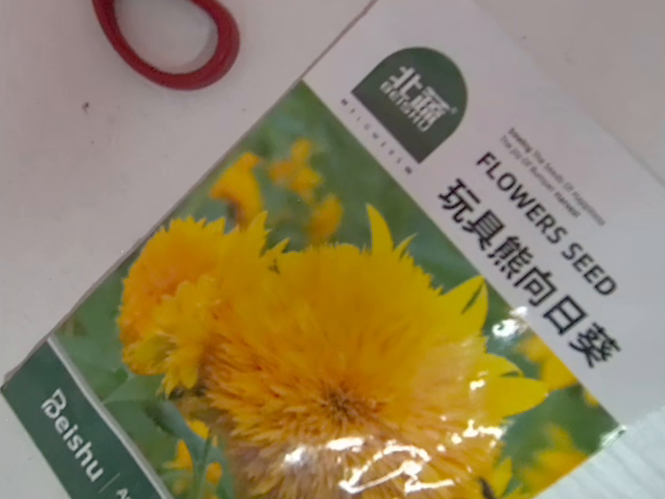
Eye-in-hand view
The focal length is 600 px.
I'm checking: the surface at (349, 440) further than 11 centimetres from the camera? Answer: Yes.
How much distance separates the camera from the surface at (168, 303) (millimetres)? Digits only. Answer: 174
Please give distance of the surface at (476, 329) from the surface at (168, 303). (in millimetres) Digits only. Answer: 84
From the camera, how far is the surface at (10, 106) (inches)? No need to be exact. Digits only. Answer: 7
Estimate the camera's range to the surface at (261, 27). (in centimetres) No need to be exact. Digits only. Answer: 17
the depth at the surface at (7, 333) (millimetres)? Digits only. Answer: 179
